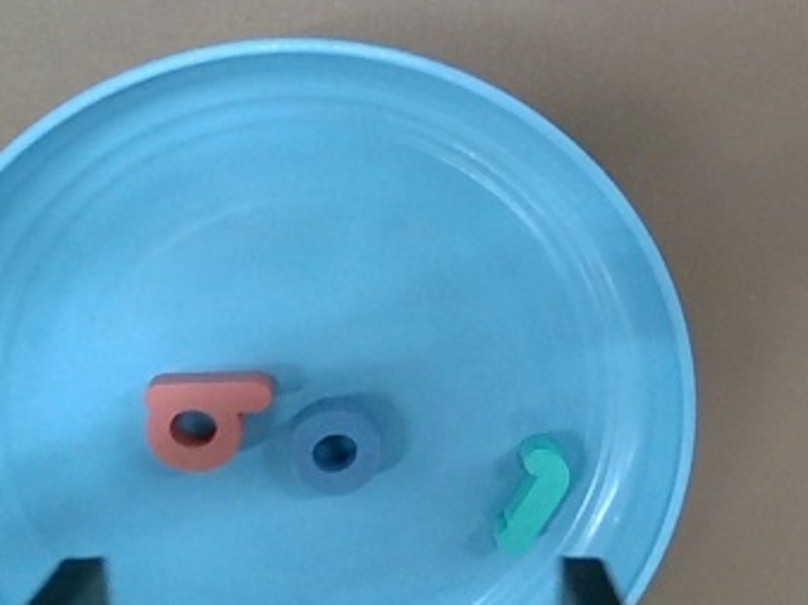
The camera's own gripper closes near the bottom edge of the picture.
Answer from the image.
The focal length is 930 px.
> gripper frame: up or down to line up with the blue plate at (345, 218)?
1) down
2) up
2
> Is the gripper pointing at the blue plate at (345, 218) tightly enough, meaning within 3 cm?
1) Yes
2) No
2
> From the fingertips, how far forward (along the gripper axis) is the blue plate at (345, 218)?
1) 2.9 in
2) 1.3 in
1
